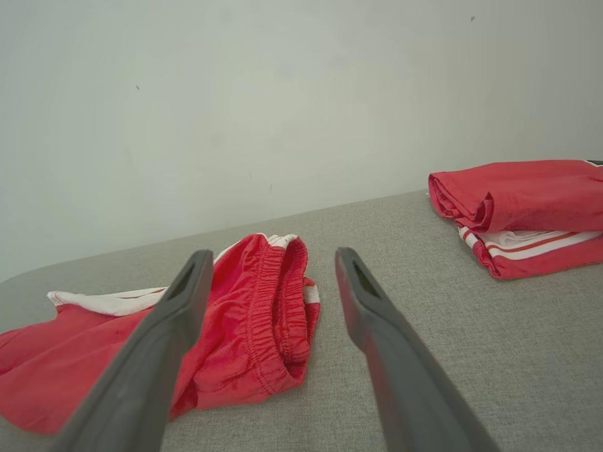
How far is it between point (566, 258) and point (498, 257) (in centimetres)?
5.3

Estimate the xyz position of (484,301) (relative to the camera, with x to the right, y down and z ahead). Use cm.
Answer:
(14.2, 5.9, 24.0)

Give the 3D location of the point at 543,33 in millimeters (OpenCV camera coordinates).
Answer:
(384, -306, 513)

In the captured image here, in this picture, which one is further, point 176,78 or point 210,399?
point 176,78

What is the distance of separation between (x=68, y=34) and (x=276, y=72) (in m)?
0.383

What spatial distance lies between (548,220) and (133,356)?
31.0 centimetres

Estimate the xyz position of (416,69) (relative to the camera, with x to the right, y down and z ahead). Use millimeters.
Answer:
(192, -262, 544)

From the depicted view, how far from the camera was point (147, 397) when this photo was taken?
0.190ft

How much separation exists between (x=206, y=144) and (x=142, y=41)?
0.200 meters

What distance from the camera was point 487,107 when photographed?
0.561m

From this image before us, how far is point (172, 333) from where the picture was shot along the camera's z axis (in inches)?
2.92

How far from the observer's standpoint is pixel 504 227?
267mm

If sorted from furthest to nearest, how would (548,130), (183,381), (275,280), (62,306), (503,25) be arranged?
(548,130), (503,25), (62,306), (275,280), (183,381)

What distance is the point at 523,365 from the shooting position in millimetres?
191

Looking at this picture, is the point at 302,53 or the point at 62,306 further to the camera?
the point at 302,53

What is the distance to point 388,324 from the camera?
0.252 ft

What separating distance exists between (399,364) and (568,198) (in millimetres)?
273

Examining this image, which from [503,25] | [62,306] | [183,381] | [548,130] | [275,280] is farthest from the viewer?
[548,130]

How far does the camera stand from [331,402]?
0.192 metres

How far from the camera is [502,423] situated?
16.5cm

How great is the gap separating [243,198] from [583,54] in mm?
635

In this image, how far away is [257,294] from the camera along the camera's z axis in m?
0.224

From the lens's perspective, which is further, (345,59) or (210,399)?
(345,59)
